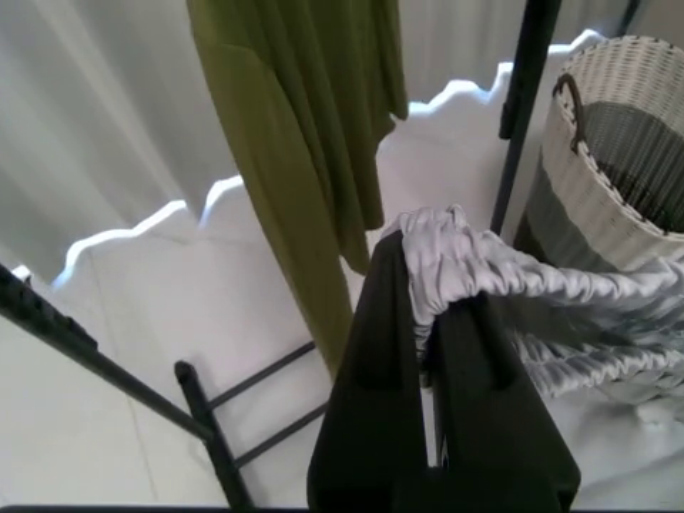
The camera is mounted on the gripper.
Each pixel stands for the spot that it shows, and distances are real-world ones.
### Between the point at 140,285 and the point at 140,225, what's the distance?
0.195 m

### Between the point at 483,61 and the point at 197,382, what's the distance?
1.259 m

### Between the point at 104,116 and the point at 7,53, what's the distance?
0.205 m

